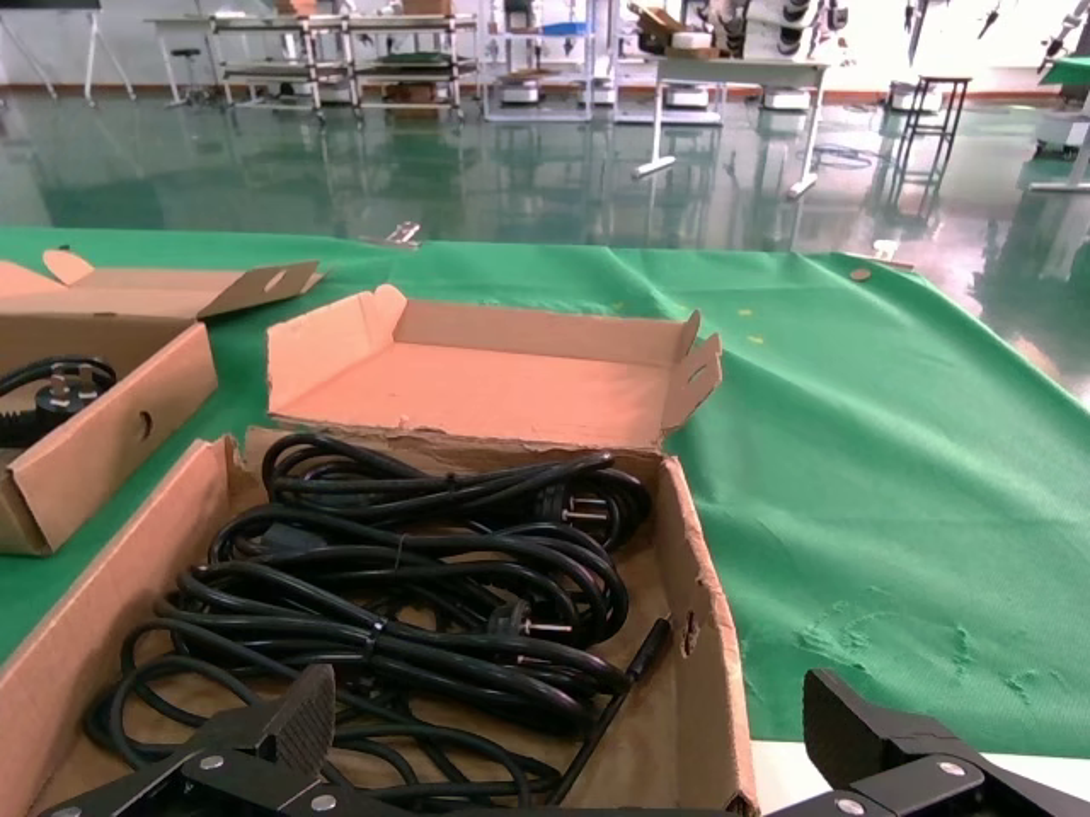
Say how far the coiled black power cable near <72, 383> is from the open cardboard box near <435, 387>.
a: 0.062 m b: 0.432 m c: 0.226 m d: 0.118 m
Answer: c: 0.226 m
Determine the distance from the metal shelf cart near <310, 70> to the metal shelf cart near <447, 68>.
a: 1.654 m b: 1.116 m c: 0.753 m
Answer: b: 1.116 m
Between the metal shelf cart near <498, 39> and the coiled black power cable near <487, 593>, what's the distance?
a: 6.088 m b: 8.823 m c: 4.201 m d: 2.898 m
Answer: a: 6.088 m
